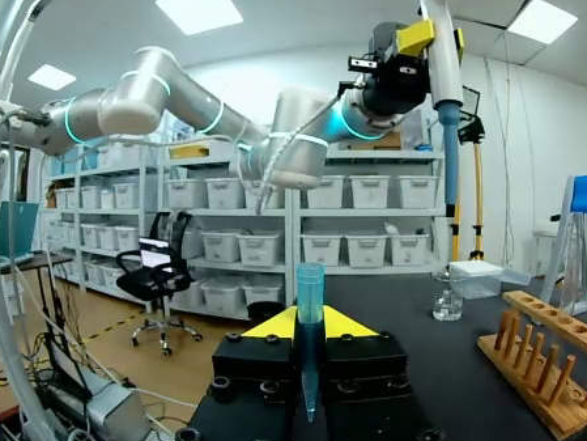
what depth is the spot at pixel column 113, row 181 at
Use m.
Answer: 2.693 metres.
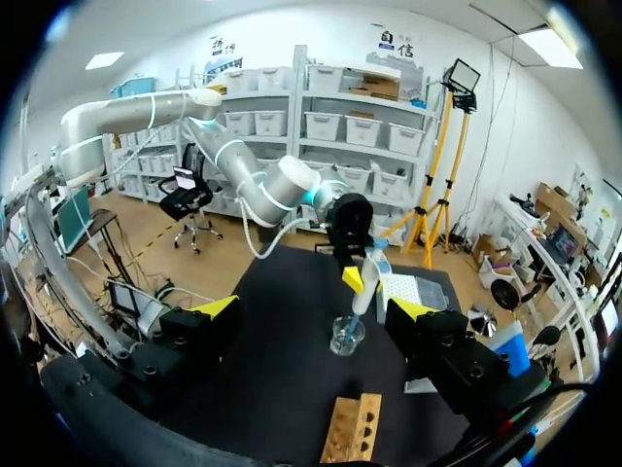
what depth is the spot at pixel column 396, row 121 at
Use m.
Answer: 1.716 metres.
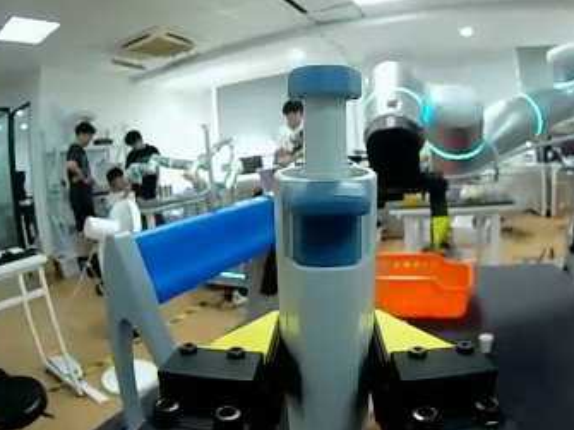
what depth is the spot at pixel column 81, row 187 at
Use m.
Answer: 3.680 metres.
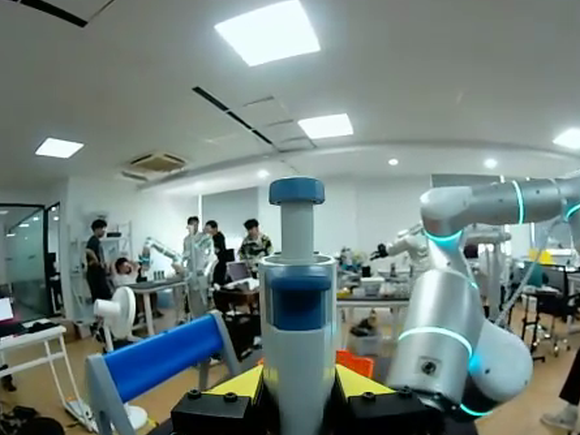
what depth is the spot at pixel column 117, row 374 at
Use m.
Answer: 0.260 metres.
